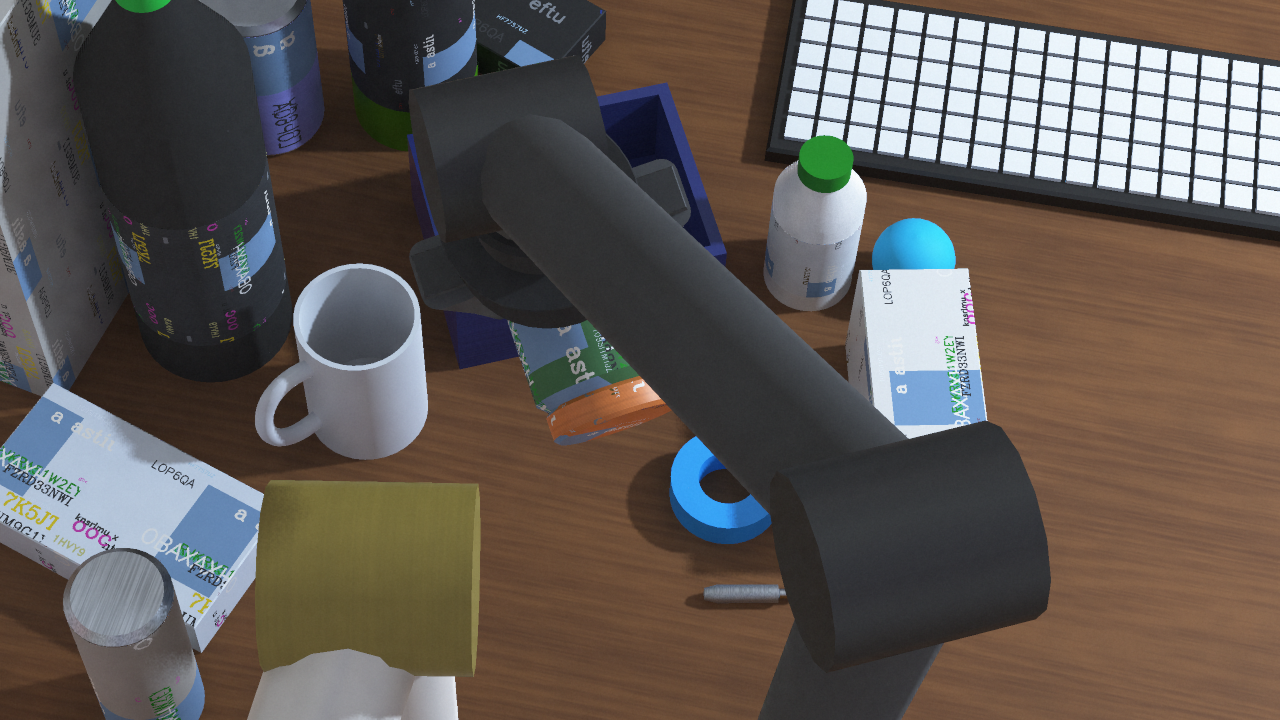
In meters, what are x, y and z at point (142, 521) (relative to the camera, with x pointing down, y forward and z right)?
(0.087, 1.328, -0.267)

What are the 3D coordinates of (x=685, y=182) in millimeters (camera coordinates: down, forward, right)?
(-102, 1426, 26)

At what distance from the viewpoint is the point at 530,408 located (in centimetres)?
140.8

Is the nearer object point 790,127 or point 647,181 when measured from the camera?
point 647,181

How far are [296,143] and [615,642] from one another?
375 mm

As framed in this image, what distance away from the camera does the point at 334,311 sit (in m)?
1.366

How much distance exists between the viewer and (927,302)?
1.358 meters

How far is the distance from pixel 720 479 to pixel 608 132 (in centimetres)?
22.6

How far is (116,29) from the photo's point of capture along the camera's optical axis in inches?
46.74

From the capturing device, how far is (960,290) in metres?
1.363

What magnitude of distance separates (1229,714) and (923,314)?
270 mm

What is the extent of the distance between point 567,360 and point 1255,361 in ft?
1.649

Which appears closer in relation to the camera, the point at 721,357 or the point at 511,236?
the point at 721,357

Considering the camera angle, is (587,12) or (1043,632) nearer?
(1043,632)

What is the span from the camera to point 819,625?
66.0 centimetres

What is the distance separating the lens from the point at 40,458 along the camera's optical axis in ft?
4.415

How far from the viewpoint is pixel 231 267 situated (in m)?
1.321
